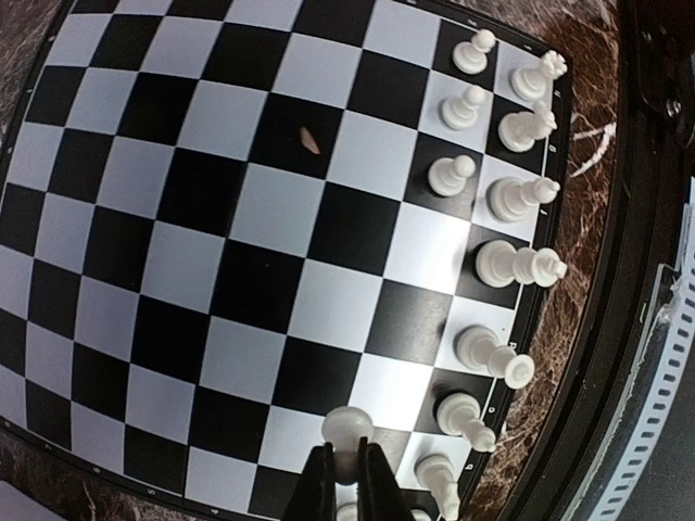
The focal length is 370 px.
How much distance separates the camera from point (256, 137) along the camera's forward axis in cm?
14.2

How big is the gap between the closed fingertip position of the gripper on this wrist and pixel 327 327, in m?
0.061

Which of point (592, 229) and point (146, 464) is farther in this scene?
point (592, 229)

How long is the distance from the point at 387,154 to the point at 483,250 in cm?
5.6

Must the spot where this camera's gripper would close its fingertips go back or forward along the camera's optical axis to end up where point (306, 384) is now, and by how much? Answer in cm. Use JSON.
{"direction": "forward", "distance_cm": 5.4}

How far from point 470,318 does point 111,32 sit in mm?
216

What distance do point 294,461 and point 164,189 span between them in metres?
0.129

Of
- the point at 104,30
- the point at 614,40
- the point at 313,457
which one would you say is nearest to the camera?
the point at 313,457

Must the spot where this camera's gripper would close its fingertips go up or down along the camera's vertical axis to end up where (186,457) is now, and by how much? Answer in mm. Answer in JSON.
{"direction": "down", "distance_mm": 35}

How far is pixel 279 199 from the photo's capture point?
144mm

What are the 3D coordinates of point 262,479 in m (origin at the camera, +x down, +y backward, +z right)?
(0.099, -0.147, -0.034)

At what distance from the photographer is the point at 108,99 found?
5.36 inches

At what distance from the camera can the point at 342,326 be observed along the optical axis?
0.482ft

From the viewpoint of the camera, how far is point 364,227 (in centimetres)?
14.6

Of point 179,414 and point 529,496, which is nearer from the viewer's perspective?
point 179,414

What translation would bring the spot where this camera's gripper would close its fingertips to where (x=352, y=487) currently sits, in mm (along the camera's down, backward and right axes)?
(50, -58, 4)

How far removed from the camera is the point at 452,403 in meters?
0.146

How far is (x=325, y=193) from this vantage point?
145 millimetres

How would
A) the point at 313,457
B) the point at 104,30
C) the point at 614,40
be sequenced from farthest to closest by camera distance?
1. the point at 614,40
2. the point at 104,30
3. the point at 313,457

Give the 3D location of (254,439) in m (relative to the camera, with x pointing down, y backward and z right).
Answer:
(0.077, -0.146, -0.036)

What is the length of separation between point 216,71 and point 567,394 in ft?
0.797

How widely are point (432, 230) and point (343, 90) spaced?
0.226 ft

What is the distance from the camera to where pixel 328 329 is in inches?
5.77

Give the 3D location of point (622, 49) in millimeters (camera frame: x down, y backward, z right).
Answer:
(-144, -172, 193)

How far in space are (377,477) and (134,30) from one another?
200 mm

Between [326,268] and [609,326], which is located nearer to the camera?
[326,268]

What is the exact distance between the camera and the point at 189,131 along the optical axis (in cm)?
14.0
